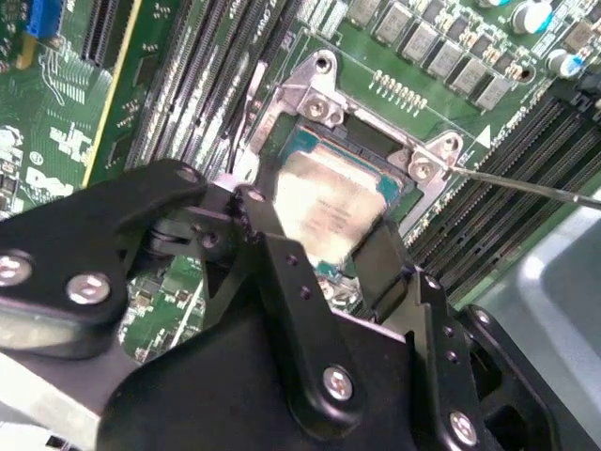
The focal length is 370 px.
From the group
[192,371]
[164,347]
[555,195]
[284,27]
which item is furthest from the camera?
[164,347]

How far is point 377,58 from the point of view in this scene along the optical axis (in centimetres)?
12.7

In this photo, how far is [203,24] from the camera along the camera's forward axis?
0.402 ft

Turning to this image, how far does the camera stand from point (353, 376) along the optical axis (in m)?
0.07

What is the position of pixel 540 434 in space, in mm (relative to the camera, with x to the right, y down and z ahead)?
(55, 48, 84)

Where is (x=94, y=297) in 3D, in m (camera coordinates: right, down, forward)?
(-0.034, 0.012, 0.061)

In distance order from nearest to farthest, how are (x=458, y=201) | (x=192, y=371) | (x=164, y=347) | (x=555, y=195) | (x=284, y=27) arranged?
(x=192, y=371) < (x=555, y=195) < (x=284, y=27) < (x=458, y=201) < (x=164, y=347)

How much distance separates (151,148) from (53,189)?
2.08 inches

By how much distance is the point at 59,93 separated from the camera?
13.7 centimetres

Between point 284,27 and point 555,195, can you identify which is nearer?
point 555,195

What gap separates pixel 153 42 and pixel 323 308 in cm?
9.5

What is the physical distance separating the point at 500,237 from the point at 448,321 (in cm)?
7.9

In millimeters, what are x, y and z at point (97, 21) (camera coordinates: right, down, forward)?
(-63, -63, 115)

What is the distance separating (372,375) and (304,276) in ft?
0.08

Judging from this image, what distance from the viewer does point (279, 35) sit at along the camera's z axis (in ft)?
0.41

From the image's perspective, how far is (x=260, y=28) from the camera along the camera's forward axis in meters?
0.12

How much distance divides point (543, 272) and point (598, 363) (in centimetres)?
4.4

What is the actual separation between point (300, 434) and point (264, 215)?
0.06 metres

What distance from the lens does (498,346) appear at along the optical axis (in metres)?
0.10

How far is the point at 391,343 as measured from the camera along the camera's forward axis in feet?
0.30

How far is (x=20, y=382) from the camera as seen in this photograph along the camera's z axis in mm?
56

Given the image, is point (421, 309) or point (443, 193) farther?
point (443, 193)

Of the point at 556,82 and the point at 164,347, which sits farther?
the point at 164,347
